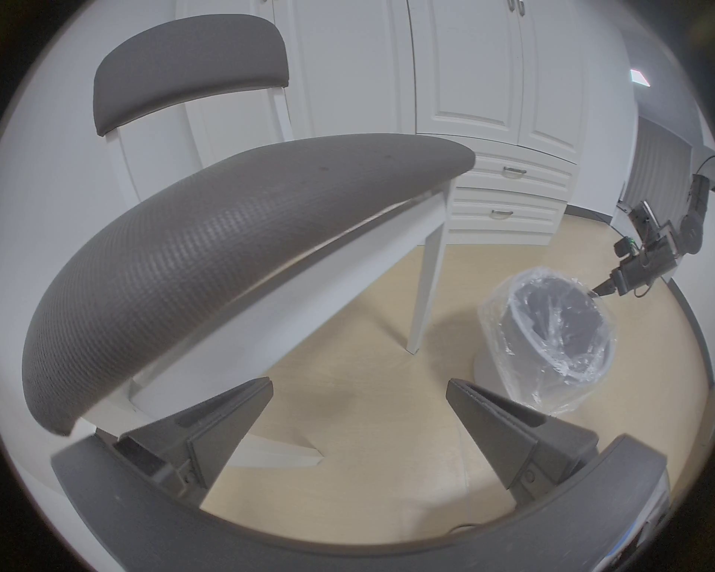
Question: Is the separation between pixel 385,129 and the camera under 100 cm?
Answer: yes

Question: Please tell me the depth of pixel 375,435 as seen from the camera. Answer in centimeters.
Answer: 33.2 cm.

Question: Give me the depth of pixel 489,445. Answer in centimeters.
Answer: Looks like 5.3 cm.

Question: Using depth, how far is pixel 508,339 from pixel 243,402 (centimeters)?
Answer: Straight line: 29.6 cm.

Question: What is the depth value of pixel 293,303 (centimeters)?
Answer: Approximately 10.1 cm.

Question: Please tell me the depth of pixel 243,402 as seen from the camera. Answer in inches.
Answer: That's 2.6 in.

